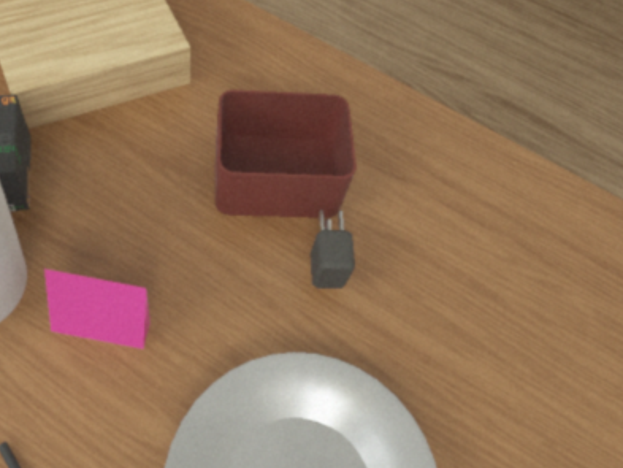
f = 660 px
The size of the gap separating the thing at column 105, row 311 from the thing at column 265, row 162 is 9cm.
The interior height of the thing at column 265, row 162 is 5cm.
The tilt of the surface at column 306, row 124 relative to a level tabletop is 90°.
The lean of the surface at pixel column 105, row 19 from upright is 90°.
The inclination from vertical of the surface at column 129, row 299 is 18°.
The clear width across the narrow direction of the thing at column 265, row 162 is 6cm.
